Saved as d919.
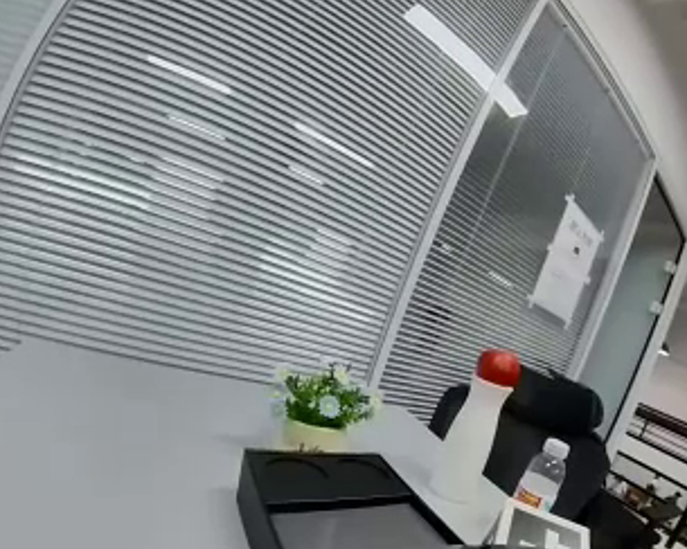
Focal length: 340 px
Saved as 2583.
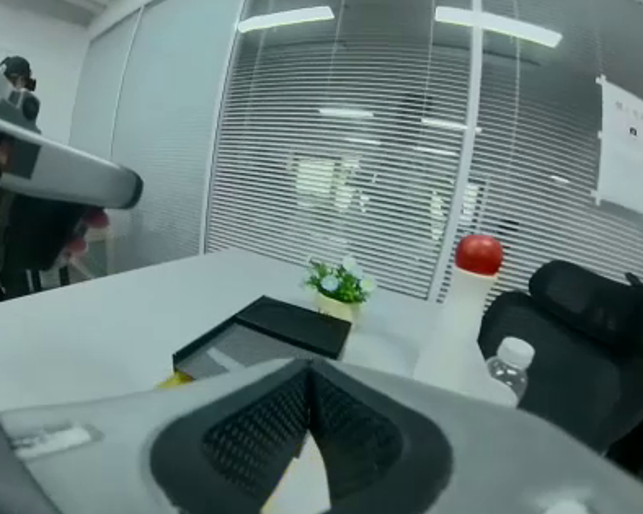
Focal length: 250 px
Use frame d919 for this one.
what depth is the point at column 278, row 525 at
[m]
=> 0.303 metres.
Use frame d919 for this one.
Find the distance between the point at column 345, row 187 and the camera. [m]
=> It's about 0.978 metres away.
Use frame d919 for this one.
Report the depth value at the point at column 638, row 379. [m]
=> Estimated at 1.764 metres.
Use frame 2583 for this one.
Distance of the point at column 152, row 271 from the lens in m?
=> 0.703 metres, roughly.
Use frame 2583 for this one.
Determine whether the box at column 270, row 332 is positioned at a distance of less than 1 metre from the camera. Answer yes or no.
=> yes
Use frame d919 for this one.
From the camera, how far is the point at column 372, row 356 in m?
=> 1.039 metres from the camera.
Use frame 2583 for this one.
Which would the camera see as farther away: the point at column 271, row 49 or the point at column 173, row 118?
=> My answer is the point at column 173, row 118.
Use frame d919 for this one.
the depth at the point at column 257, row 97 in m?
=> About 0.891 metres.
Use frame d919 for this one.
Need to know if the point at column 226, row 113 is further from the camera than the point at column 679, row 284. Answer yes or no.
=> no
